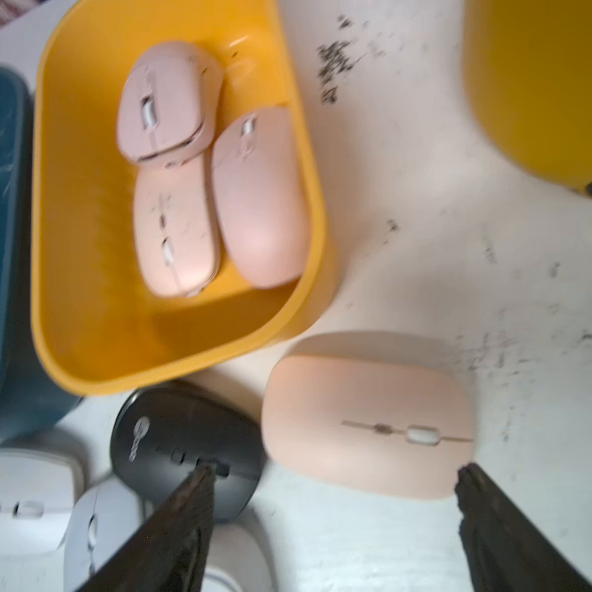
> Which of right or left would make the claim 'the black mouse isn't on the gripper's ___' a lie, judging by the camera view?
left
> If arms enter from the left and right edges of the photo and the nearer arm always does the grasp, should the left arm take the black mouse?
yes
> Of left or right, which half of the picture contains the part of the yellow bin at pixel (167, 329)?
left
